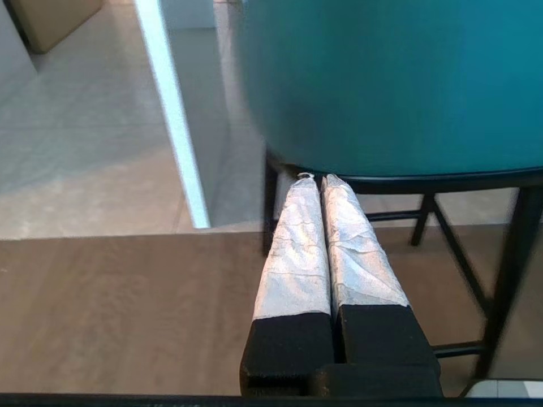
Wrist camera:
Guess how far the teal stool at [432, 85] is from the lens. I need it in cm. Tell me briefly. The teal stool at [432, 85] sits 23.4 centimetres from the camera.
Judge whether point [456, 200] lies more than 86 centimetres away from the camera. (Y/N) Y.
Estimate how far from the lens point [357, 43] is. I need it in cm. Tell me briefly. Point [357, 43] appears at a camera distance of 21.6 centimetres.
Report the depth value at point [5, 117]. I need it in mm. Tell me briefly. The camera is separated from point [5, 117] by 1579 millimetres.
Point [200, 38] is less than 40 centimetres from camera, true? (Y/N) N.
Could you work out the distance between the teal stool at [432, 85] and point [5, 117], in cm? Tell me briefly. A string stretched from the teal stool at [432, 85] to point [5, 117] would measure 184.2 centimetres.
